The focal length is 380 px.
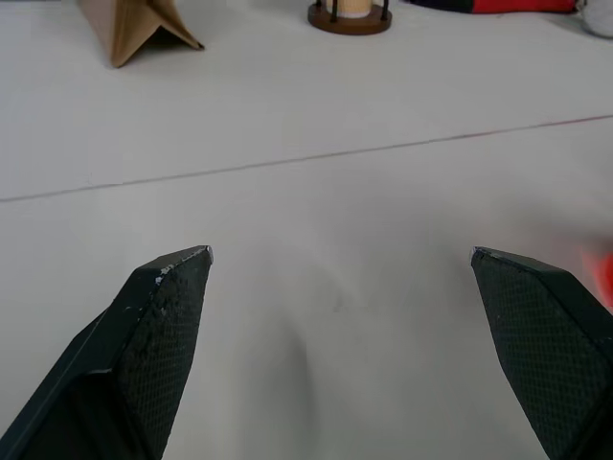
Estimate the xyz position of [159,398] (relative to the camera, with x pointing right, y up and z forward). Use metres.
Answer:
(-0.026, -0.030, 0.067)

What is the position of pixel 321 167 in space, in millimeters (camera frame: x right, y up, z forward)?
(10, 42, 249)

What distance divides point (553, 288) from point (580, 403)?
0.065 ft

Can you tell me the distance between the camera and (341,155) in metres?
0.258

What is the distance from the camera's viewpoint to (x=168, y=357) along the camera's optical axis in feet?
0.232

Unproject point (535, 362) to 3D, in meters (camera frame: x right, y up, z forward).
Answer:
(0.045, -0.026, 0.073)

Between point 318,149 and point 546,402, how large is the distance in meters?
0.217

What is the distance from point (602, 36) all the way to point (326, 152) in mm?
424

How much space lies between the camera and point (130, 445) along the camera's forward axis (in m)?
0.061

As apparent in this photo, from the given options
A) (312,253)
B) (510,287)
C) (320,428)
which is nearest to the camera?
(510,287)

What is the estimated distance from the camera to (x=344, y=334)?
16.4 centimetres

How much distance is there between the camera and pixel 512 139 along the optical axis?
0.280m

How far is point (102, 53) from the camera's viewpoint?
0.371 metres

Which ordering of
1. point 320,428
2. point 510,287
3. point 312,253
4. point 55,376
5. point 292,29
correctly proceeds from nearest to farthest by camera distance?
point 55,376 < point 510,287 < point 320,428 < point 312,253 < point 292,29

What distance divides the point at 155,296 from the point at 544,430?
0.076 metres

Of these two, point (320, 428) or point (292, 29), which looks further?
point (292, 29)

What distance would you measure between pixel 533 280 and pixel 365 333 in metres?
0.098

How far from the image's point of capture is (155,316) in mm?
67

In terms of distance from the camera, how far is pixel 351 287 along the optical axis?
0.182 m

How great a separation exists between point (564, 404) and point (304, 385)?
0.099 metres

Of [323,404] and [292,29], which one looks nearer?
[323,404]

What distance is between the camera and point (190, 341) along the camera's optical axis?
0.083 m

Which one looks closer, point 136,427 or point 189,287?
point 136,427
